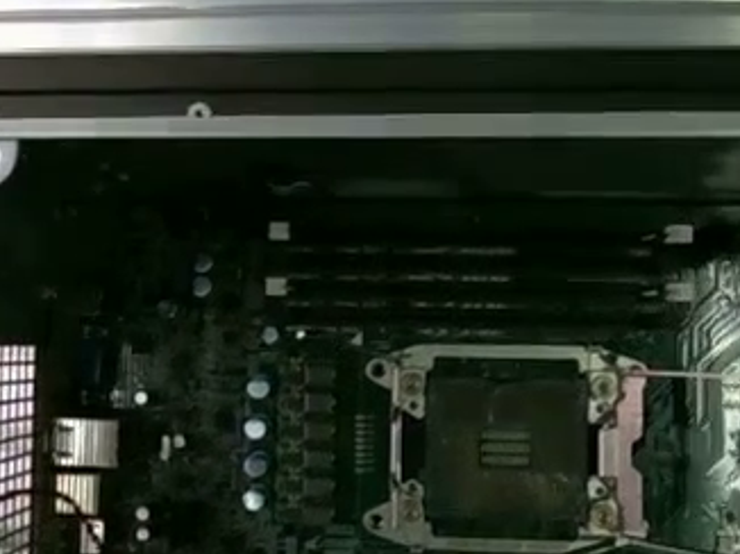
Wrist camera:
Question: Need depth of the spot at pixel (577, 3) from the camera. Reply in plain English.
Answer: The estimated depth of the spot at pixel (577, 3) from the camera is 0.345 meters.

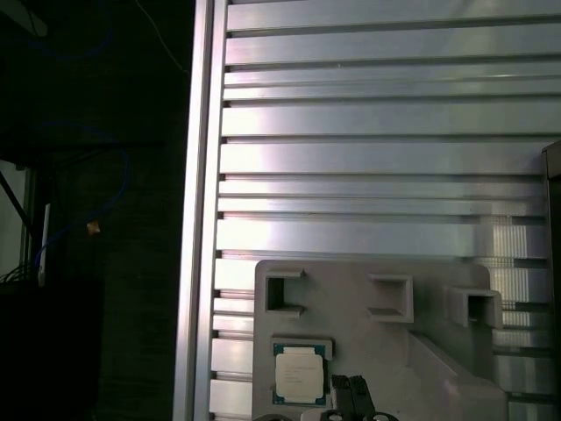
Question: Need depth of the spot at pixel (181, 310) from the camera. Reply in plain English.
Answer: The estimated depth of the spot at pixel (181, 310) from the camera is 0.344 meters.

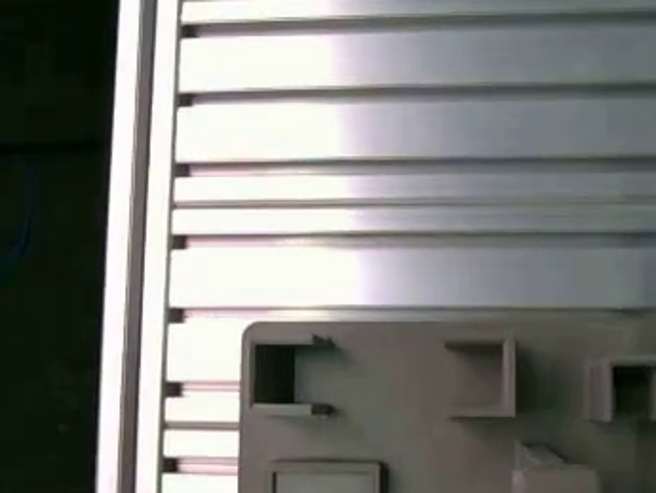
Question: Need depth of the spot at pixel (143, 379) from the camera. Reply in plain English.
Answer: The estimated depth of the spot at pixel (143, 379) from the camera is 0.418 meters.

